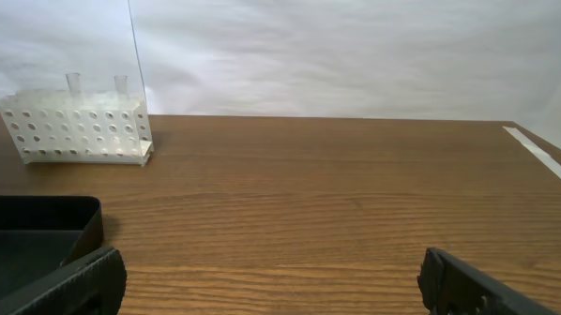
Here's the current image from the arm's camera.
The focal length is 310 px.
forward reach from the fingertips to the tray seen at <42, 231>: 18.7 centimeters
the tray seen at <42, 231> offset from gripper (L/R): 25.6 centimeters left
